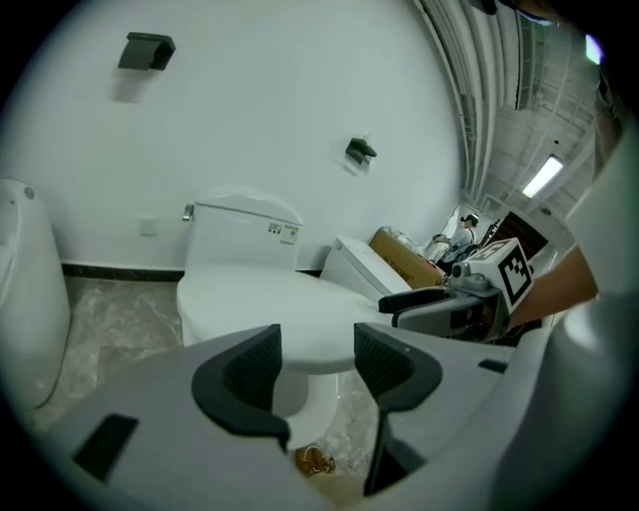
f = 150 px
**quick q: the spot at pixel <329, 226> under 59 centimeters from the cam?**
No.

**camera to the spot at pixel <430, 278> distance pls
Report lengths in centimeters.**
113.0 centimeters.

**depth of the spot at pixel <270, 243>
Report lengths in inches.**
20.6 inches.

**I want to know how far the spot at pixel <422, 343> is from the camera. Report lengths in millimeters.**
64 millimeters.

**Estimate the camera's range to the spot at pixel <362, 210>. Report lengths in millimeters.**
1228 millimeters.

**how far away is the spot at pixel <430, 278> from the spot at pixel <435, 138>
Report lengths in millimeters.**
1558 millimeters.

